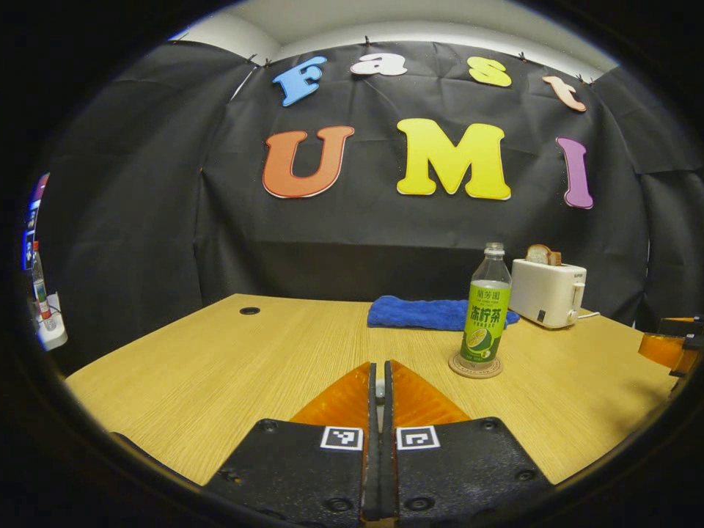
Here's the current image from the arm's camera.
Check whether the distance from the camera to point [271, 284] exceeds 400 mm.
Yes.

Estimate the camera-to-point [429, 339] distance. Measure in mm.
396

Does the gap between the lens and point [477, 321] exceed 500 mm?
No.

